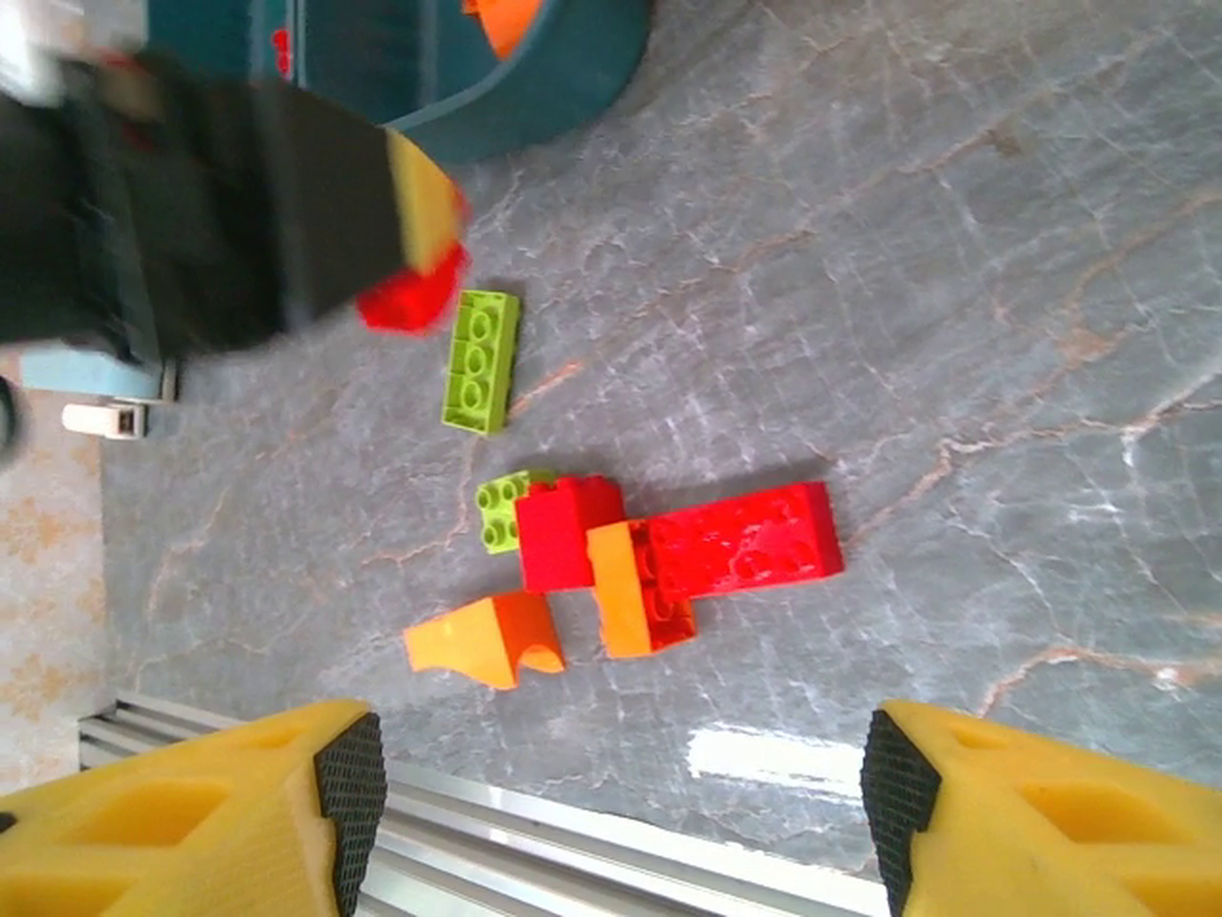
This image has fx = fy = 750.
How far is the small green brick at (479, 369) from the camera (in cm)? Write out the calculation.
Actual size ≈ 6.5 cm
Opposite edges: (472, 431), (490, 293)
Size in the image = √((490 − 472)² + (431 − 293)²) = 139 px
Distance = focal length × actual size / size in the image = 750 × 6.5 / 139 = 35.1 cm
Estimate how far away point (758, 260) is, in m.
0.270
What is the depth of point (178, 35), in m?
0.445
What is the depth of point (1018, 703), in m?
0.219
